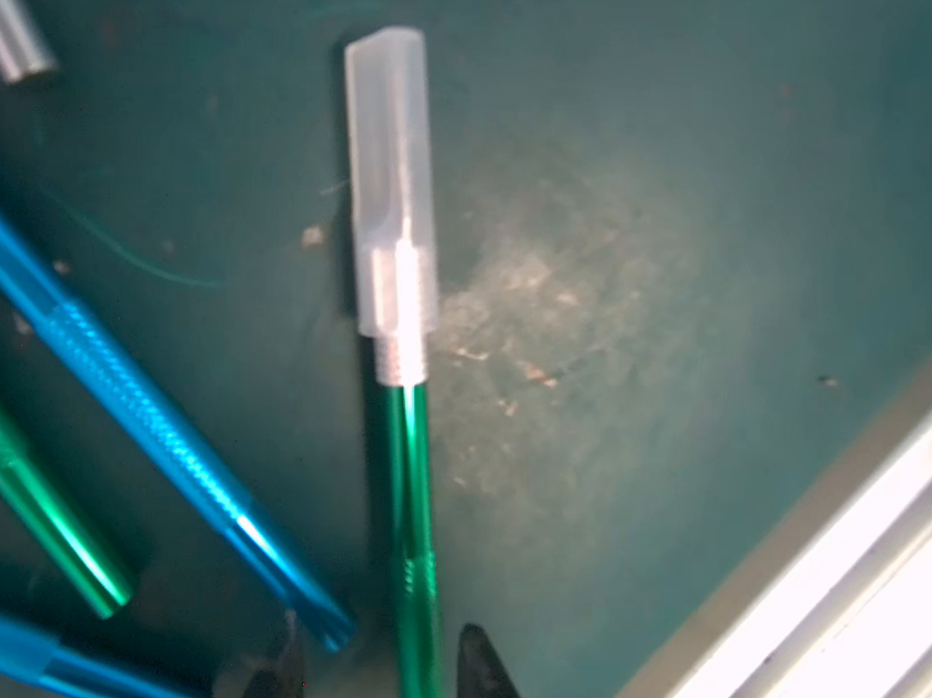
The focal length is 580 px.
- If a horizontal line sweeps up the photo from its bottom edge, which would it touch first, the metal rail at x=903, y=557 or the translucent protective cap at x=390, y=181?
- the metal rail
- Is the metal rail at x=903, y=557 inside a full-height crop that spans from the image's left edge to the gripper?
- no
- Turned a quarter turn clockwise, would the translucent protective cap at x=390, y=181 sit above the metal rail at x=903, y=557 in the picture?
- yes
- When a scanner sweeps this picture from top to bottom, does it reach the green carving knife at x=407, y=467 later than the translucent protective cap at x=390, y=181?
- yes
